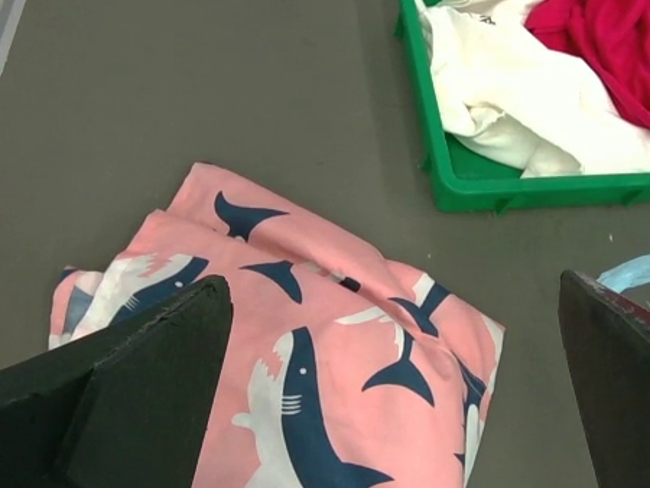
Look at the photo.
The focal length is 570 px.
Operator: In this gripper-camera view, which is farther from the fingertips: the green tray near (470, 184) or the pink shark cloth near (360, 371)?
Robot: the green tray
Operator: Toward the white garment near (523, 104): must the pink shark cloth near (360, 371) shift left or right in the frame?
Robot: right
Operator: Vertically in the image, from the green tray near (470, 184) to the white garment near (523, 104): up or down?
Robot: up
